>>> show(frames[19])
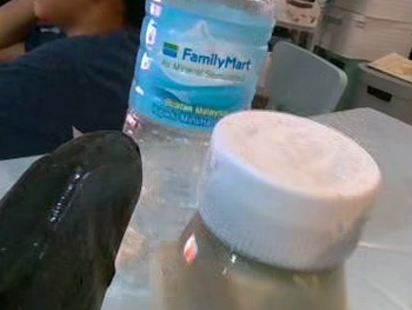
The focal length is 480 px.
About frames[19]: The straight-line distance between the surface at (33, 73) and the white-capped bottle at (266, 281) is 57.3 centimetres.
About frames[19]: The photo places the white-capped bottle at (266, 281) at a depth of 9.6 centimetres.
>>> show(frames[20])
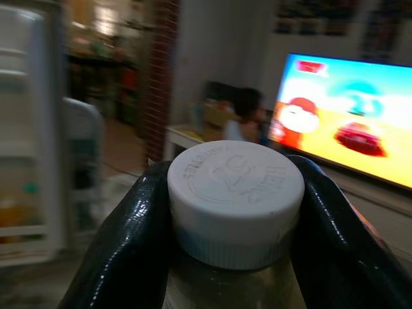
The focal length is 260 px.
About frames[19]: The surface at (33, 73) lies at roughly 60.7 centimetres from the camera.
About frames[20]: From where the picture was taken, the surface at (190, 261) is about 7.0 centimetres away.
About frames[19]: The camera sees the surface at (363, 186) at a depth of 9.0 centimetres.
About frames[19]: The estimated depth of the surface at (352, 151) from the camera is 10.4 centimetres.
